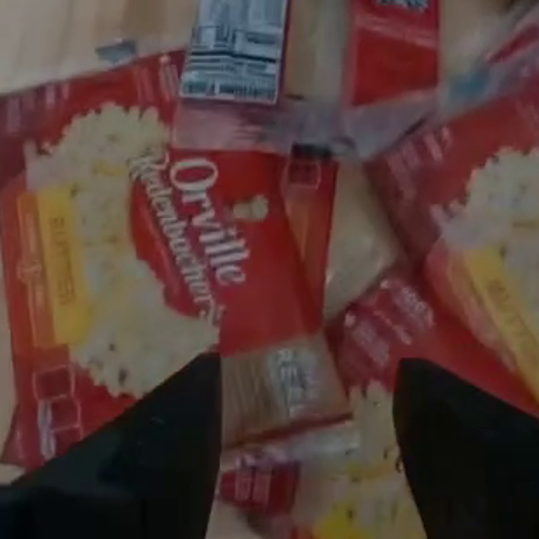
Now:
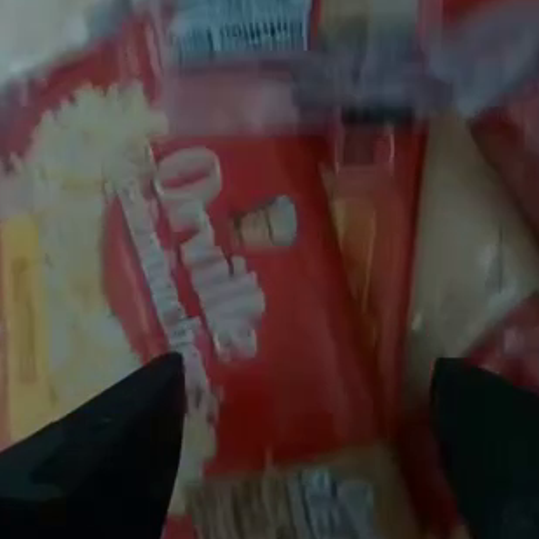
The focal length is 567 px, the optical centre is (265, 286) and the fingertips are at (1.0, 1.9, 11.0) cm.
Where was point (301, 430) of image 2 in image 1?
[274, 326]
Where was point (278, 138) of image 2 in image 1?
[256, 159]
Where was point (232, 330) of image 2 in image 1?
[229, 271]
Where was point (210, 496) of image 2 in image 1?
[217, 370]
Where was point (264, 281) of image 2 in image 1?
[248, 243]
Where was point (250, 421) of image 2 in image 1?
[242, 321]
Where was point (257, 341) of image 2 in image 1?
[245, 278]
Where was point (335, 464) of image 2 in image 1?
[295, 344]
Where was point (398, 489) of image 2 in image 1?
[328, 359]
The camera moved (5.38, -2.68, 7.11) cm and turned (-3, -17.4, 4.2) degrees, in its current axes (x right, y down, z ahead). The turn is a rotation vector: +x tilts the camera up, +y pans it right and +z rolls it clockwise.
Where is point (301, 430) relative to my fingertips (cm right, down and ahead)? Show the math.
In image 1: (274, 326)
Lens distortion: small
Without the rotation = (274, 326) rotated by (3, 17.4, -4.2) degrees = (454, 290)
Disparity in x = 454 - 301 = 153 px
Pixels from centre = 454 - 265 = 189 px
Depth = (focal length · move right - pixels from centre · move ahead) / disparity = (567 · 5.38 - 189 · 7.11) / 153 = (3050.46 - 1343.79) / 153 = 1706.67 / 153 = 11.2 cm
Right of the camera = (x - centre x) · depth / focal length = (301 - 265) · 11.2 / 567 = 0.7 cm
Down from the camera = (y - centre y) · depth / focal length = (430 - 286) · 11.2 / 567 = 2.8 cm
From the fingertips = (right, down, depth) - fingertips = (0.7, 2.8, 11.2) - (1.0, 1.9, 11.0) = (-0.3, 0.9, 0.2) cm
Between the fingers? yes
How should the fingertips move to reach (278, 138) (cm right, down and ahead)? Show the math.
In image 1: (256, 159)
Lens distortion: small
Without the rotation = (256, 159) rotated by (3, 17.4, -4.2) degrees = (423, 116)
Disparity in x = 423 - 278 = 145 px
Pixels from centre = 423 - 265 = 158 px
Depth = (focal length · move right - pixels from centre · move ahead) / disparity = (567 · 5.38 - 158 · 7.11) / 145 = (3050.46 - 1123.38) / 145 = 1927.08 / 145 = 13.3 cm
Right of the camera = (x - centre x) · depth / focal length = (278 - 265) · 13.3 / 567 = 0.3 cm
Down from the camera = (y - centre y) · depth / focal length = (138 - 286) · 13.3 / 567 = -3.5 cm
From the fingertips = (right, down, depth) - fingertips = (0.3, -3.5, 13.3) - (1.0, 1.9, 11.0) = (-0.7, -5.4, 2.3) cm
Between the fingers? no
